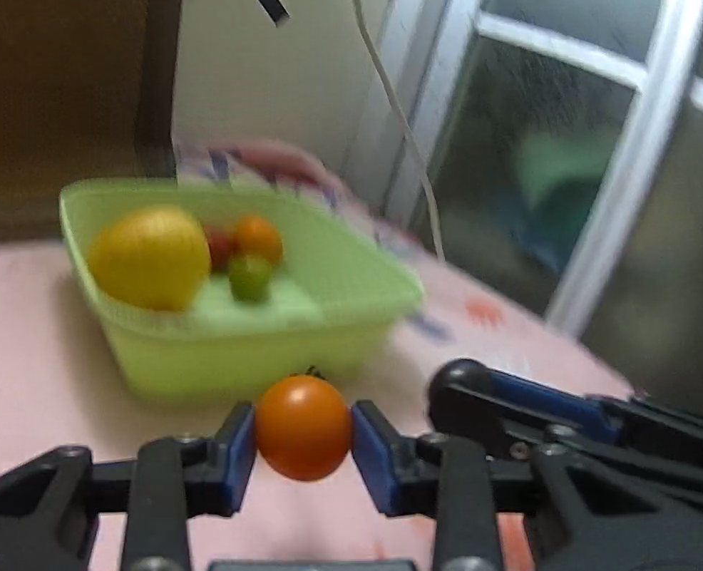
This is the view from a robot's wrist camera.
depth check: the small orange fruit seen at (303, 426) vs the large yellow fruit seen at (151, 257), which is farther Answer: large yellow fruit
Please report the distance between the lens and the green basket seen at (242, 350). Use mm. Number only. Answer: 215
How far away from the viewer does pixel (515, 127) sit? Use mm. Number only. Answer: 566
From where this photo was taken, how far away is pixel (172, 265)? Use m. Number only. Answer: 0.244
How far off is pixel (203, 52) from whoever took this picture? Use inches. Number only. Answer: 17.9
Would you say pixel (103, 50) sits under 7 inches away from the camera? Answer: no
